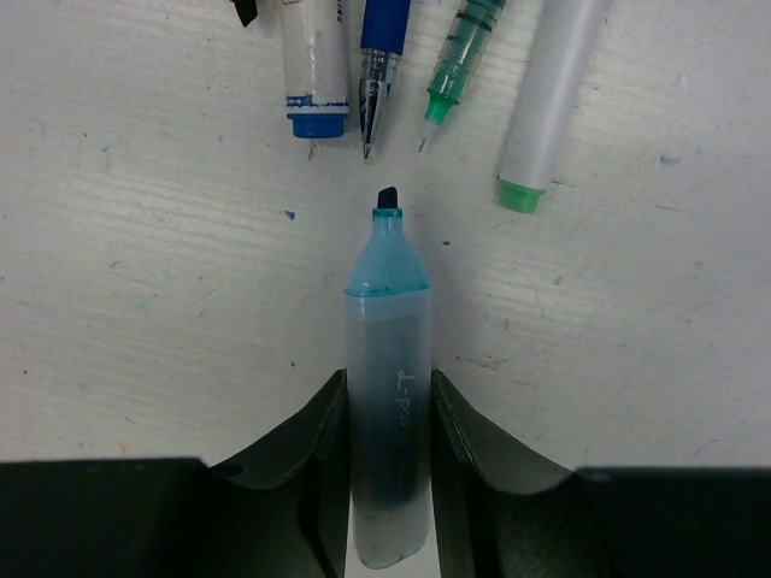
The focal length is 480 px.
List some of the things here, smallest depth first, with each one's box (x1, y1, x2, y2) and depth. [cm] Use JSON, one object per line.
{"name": "black plastic part", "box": [431, 372, 771, 578], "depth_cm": 5.4}
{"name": "black plastic part", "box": [0, 372, 349, 578], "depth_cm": 5.9}
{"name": "blue ballpoint pen", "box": [359, 0, 411, 160], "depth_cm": 10.9}
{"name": "green pen", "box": [418, 0, 506, 152], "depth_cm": 11.0}
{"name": "black plastic part", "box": [377, 187, 399, 210], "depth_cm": 11.9}

